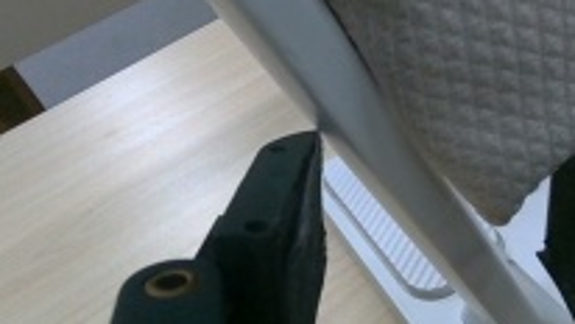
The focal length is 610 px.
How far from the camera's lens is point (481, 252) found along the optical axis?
0.13m

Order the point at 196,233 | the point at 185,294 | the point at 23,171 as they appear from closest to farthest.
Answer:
1. the point at 185,294
2. the point at 196,233
3. the point at 23,171

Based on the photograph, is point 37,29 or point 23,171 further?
point 37,29

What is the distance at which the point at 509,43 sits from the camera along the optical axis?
0.08 m

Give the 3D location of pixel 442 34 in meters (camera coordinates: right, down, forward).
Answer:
(0.022, -0.018, 0.082)

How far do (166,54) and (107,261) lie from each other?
0.688 feet

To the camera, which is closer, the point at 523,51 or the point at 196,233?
the point at 523,51

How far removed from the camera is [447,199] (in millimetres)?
117

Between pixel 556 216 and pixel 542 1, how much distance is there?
0.03m

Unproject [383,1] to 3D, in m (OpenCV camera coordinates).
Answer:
(0.013, -0.022, 0.082)

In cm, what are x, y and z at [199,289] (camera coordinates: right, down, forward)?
(-0.9, 1.4, 7.0)

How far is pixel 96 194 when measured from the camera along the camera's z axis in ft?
1.20

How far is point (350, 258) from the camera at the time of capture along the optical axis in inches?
10.01

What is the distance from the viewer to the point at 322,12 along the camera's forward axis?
9.1 cm

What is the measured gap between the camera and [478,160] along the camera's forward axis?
3.65 inches

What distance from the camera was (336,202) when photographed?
25.2cm

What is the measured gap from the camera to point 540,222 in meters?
0.21

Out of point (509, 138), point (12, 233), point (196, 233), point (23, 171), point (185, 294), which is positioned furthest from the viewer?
point (23, 171)

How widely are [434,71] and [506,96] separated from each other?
0.01m

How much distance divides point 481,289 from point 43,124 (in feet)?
1.30

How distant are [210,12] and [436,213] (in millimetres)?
2266

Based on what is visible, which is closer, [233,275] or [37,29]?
[233,275]

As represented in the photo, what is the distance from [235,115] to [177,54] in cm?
12.3
